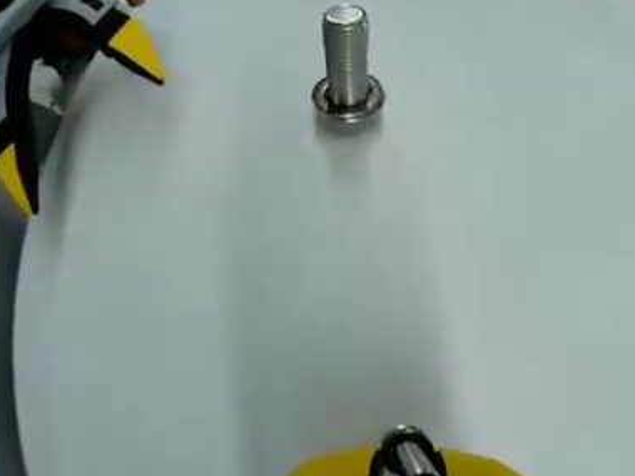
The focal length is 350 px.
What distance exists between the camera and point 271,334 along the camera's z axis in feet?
0.474

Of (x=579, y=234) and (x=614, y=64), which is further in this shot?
(x=614, y=64)

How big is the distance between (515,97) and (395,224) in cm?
11.9

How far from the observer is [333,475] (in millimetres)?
78

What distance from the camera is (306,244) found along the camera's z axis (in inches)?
6.22

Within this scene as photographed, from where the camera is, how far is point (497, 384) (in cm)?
12.1

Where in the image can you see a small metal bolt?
(411, 463)

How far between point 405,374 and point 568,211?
118 mm

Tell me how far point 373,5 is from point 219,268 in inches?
8.86

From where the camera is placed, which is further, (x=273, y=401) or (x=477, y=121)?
(x=477, y=121)

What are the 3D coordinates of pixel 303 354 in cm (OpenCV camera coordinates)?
(-0.7, 4.7, 13.9)

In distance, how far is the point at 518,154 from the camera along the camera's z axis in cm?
16.4

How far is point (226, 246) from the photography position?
16.4cm

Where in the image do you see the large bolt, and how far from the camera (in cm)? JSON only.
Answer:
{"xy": [346, 57], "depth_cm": 14.0}

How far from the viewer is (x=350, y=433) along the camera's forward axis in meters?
0.124

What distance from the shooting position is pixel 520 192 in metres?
0.154

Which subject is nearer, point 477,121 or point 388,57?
point 477,121

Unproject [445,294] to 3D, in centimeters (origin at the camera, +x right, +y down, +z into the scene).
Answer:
(5.3, 2.3, 14.0)

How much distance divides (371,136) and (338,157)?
22mm
